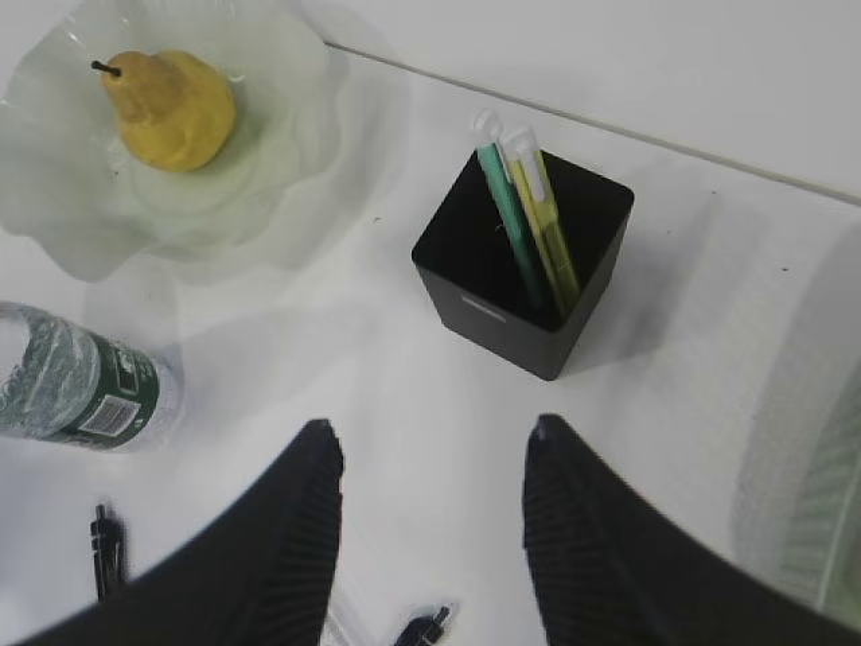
Query: Would the yellow pear survive a crop that discards everything to the left of the gripper?
Result: no
Query: If the yellow pear slid sideways at a constant speed, which way, right or left, would get it out of the photo later?
Result: right
